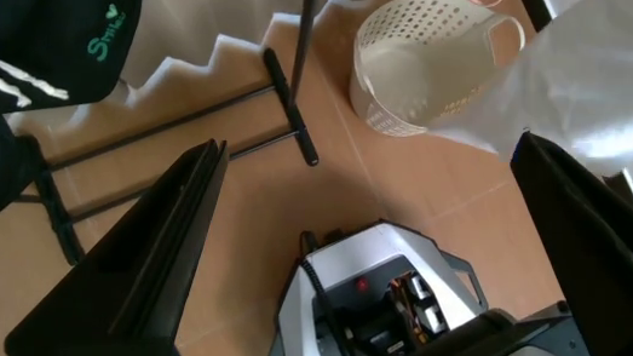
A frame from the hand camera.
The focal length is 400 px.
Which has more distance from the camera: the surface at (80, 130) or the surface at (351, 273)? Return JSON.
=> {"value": "surface at (80, 130)"}
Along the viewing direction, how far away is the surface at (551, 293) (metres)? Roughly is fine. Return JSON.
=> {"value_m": 1.4}
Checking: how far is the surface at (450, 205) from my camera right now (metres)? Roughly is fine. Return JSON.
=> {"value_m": 1.3}
